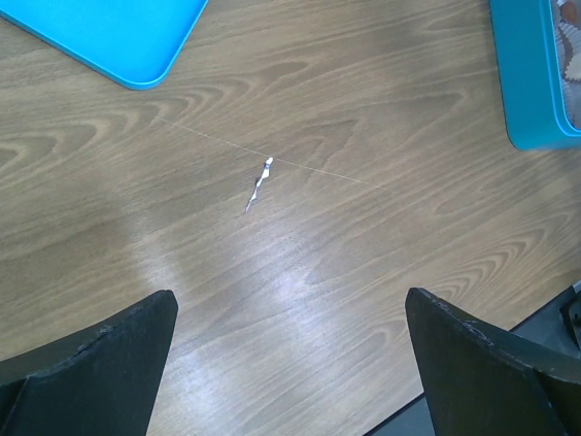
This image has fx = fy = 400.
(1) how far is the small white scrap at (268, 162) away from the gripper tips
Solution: About 18.6 cm.
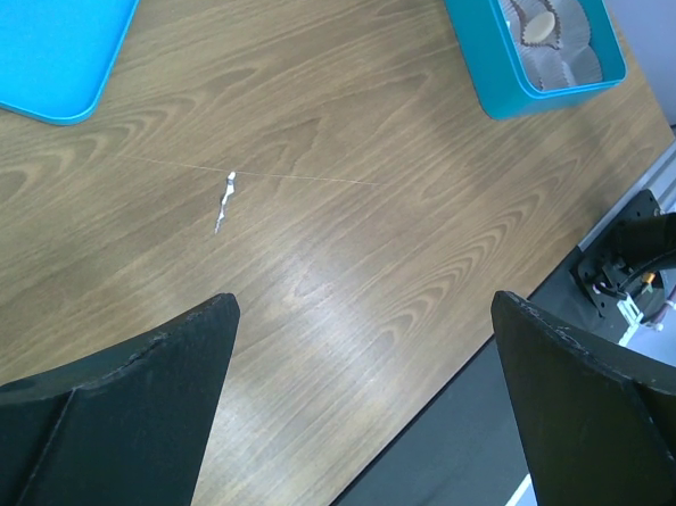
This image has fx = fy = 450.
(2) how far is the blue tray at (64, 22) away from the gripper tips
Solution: About 29.5 cm.
